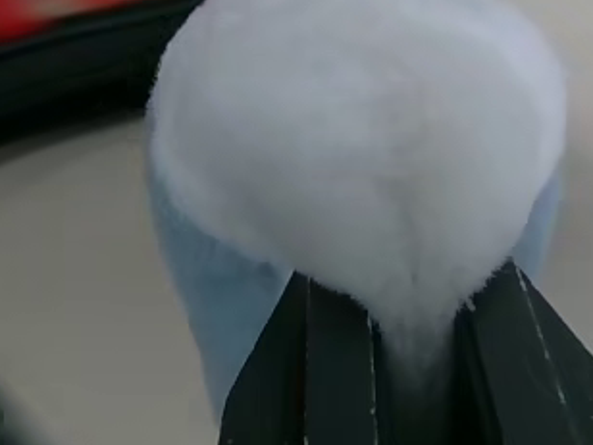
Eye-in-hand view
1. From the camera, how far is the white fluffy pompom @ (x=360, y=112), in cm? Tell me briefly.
I'd estimate 7.0 cm.
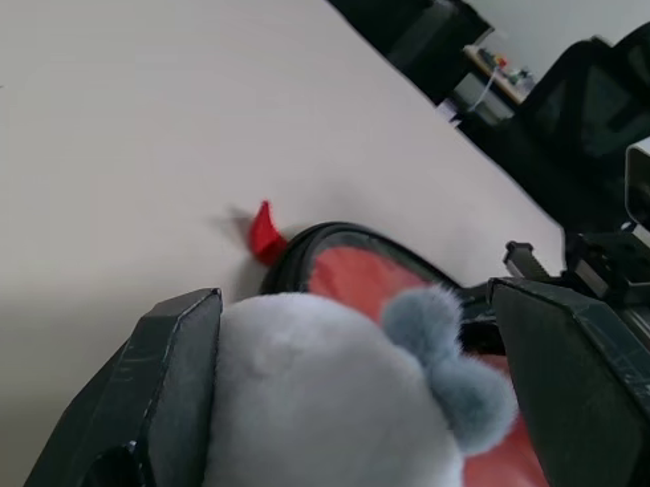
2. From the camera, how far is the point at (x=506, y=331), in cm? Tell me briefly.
I'd estimate 11.0 cm.
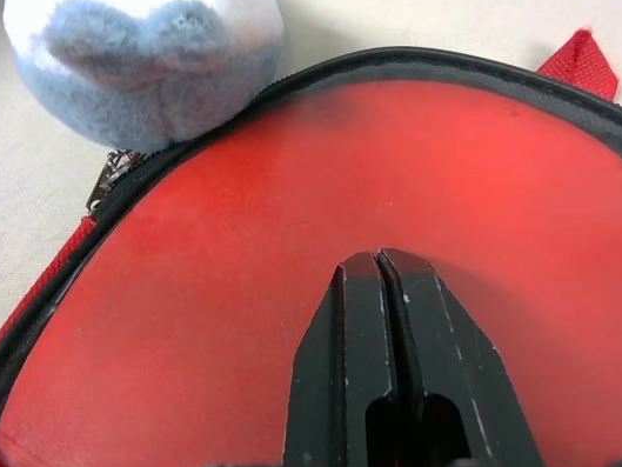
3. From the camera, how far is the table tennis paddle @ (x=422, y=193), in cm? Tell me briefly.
I'd estimate 11.1 cm.
